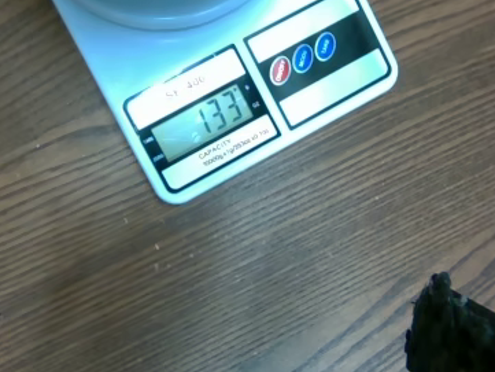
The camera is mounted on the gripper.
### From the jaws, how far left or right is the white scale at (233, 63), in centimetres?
1.3 centimetres to the right.

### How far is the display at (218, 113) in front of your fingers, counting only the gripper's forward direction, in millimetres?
151 millimetres.

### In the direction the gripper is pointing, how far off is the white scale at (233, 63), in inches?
6.4 inches.

